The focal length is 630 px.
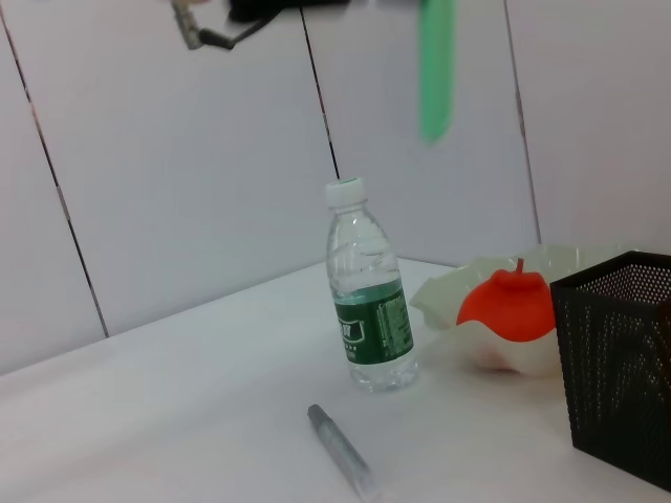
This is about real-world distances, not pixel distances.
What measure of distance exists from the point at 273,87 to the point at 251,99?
1.54 inches

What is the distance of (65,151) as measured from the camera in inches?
32.72

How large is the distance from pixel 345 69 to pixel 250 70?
0.459ft

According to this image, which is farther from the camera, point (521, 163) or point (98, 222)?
point (98, 222)

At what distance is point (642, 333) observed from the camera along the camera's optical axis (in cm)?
32.8

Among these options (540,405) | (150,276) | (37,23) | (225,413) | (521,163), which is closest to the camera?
(540,405)

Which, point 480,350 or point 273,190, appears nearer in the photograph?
point 480,350

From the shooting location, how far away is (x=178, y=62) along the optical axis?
88.1cm

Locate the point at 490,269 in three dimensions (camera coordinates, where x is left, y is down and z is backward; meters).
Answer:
(-0.148, 0.017, -0.637)

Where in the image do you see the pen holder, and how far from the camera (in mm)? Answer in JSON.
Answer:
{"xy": [619, 357], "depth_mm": 345}

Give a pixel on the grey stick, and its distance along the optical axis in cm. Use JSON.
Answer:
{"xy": [341, 452], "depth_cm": 43.3}

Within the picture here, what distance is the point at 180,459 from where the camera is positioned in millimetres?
497

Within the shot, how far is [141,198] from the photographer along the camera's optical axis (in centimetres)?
88.2

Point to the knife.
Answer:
(437,63)

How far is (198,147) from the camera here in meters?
0.909

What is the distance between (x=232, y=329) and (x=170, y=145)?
287mm

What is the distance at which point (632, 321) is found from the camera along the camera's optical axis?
1.084ft

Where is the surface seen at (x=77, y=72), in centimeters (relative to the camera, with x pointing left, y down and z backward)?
(34.2, -23.2, -82.5)

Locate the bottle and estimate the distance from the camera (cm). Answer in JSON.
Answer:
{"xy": [367, 304], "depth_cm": 50.8}

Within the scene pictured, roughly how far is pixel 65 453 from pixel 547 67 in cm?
56.4

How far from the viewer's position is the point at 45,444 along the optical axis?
1.894ft
